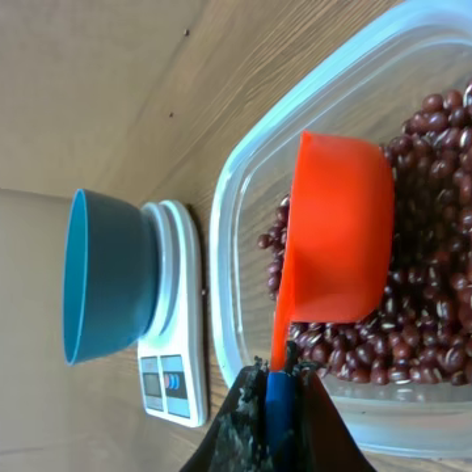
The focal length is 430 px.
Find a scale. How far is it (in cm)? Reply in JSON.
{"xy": [171, 353], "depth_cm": 39.9}
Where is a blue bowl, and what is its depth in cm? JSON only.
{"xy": [109, 247], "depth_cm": 35.2}
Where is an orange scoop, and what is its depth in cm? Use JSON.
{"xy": [340, 230], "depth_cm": 12.2}
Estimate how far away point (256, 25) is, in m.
0.356
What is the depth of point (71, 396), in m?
1.023
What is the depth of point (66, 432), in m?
1.031
